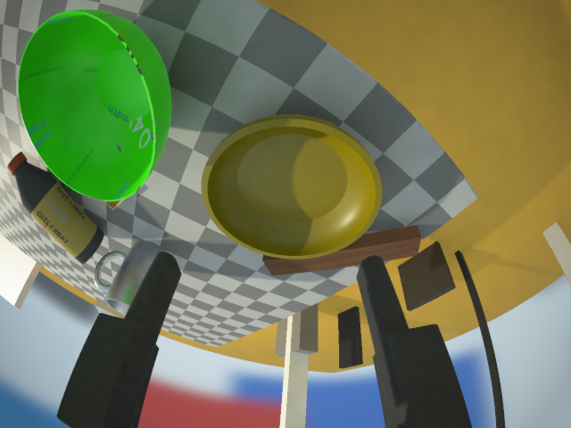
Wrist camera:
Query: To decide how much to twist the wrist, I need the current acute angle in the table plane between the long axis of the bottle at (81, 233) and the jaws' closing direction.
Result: roughly 68 degrees
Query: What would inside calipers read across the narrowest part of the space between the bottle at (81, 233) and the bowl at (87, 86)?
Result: roughly 4.6 inches
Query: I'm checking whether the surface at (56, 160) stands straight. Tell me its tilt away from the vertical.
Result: roughly 5 degrees
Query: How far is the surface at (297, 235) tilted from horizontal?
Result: roughly 45 degrees
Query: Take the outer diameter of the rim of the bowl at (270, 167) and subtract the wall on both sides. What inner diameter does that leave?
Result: roughly 4.9 inches
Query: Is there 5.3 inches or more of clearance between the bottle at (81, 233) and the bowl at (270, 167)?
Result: yes
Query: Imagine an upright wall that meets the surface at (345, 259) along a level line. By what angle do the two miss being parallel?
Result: roughly 90 degrees
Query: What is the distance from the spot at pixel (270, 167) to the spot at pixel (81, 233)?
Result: roughly 10.3 inches
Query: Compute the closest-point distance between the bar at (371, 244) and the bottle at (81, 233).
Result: roughly 8.8 inches
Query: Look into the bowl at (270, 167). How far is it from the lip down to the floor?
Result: roughly 1.0 inches
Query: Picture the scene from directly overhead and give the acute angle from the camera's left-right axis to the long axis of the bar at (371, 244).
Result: roughly 17 degrees
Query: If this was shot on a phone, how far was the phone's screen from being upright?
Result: roughly 45 degrees
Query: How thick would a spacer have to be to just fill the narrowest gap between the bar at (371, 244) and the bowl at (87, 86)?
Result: roughly 6.0 inches
